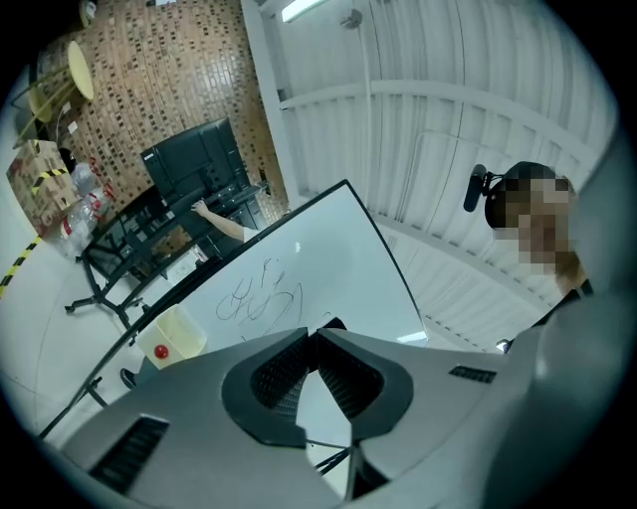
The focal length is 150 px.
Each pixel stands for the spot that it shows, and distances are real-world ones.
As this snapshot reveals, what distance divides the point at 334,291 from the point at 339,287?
0.080 ft

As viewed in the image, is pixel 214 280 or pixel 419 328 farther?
pixel 419 328

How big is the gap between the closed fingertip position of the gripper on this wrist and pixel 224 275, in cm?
34.7

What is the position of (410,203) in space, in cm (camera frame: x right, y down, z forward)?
(106.7, -56.2, 151.0)

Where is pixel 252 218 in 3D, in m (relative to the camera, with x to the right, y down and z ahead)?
(-0.641, -0.339, 1.400)

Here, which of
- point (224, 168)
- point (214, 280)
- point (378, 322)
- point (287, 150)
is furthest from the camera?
point (287, 150)

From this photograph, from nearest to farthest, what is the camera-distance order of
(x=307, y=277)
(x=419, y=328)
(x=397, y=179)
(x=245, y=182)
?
1. (x=307, y=277)
2. (x=419, y=328)
3. (x=245, y=182)
4. (x=397, y=179)

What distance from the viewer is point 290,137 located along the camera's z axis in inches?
76.53

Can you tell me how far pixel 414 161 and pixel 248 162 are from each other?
75.24 inches

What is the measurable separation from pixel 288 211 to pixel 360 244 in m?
2.226

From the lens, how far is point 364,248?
590 mm

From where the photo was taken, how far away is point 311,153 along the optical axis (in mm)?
2040

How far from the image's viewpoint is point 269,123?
1563 millimetres

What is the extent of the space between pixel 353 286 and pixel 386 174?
5.009 feet

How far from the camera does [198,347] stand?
0.822 ft

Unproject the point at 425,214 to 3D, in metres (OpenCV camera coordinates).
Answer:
(1.224, -0.432, 1.457)

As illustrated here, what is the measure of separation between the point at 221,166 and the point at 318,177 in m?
1.597

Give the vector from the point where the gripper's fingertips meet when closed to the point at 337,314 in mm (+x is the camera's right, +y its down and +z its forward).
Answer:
(64, 163, 384)

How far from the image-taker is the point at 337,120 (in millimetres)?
1428

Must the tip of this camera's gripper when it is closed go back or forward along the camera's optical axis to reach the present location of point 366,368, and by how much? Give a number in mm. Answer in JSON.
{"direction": "back", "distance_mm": 51}

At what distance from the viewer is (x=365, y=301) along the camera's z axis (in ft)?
1.837

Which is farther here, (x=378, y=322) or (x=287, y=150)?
(x=287, y=150)

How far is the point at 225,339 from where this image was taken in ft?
1.071

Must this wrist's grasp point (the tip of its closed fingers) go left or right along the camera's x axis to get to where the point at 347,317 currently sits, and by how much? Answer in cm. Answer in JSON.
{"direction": "right", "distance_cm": 10.3}

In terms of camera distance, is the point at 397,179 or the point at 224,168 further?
the point at 397,179

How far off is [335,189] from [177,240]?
185.3 centimetres

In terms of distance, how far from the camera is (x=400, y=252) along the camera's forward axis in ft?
6.679
